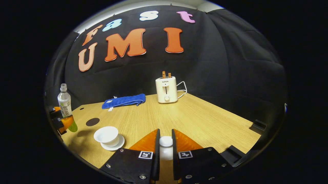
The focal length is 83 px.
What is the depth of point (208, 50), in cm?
61.6
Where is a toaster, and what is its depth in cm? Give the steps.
Position in the image: (166, 90)
Edge pixels: (156, 88), (176, 85)
Size in pixels = sqrt((176 - 156)**2 + (88 - 85)**2) = 20 px
Physical size ~ 12.6 cm
Depth = focal length * physical size / size in pixels = 83 * 12.6 / 20 = 52.3 cm
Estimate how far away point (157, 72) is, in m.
0.697
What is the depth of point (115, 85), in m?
0.652
